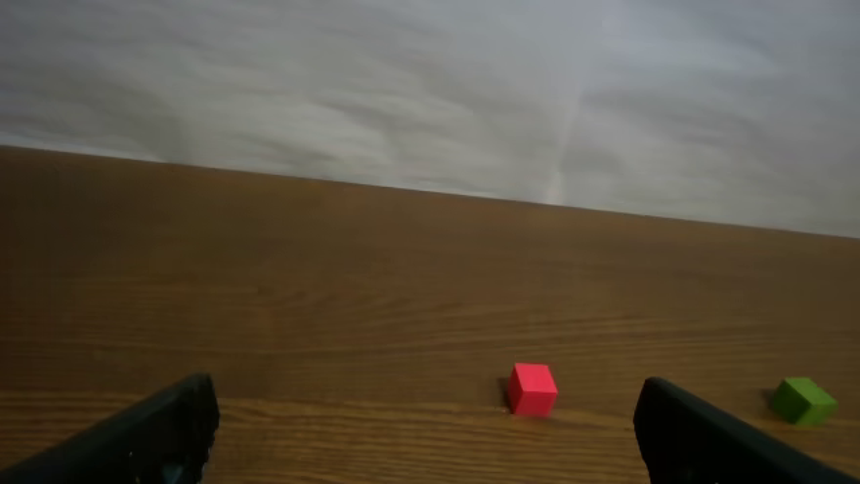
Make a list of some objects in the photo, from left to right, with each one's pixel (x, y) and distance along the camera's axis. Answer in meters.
1. red cube: [532, 390], 0.304 m
2. green cube: [800, 401], 0.343 m

